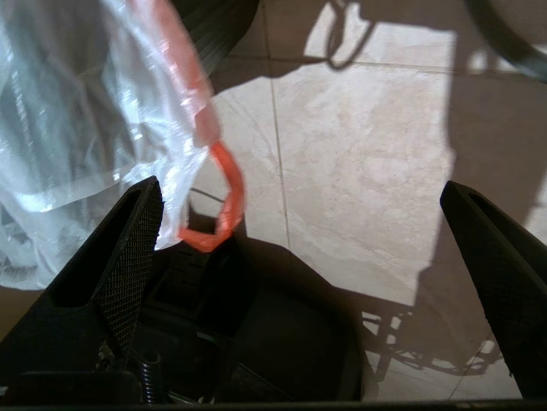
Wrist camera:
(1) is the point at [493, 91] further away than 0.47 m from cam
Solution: No.
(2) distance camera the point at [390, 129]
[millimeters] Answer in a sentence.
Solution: The depth of the point at [390, 129] is 373 mm.
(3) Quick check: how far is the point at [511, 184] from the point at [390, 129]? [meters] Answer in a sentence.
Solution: Taking depth into account, the point at [511, 184] and the point at [390, 129] are 0.132 m apart.
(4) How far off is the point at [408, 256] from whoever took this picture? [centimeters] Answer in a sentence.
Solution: From the lens, the point at [408, 256] is about 48.5 cm away.
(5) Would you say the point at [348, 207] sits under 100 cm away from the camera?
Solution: Yes.
